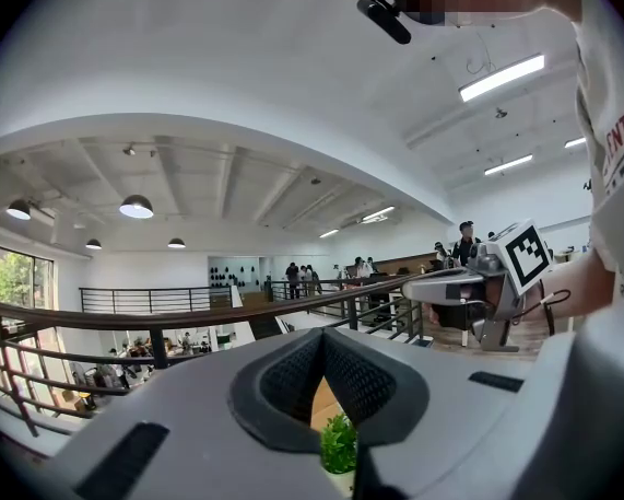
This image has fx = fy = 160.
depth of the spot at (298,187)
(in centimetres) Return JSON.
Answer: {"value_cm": 429.7}
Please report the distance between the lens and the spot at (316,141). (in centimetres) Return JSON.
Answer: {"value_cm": 124.6}
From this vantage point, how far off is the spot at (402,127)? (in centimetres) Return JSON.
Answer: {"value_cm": 230.3}
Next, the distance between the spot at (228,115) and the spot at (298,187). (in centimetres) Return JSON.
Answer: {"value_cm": 352.2}
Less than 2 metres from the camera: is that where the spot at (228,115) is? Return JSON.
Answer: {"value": true}
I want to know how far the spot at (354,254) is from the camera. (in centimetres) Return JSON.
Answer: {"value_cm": 632.0}
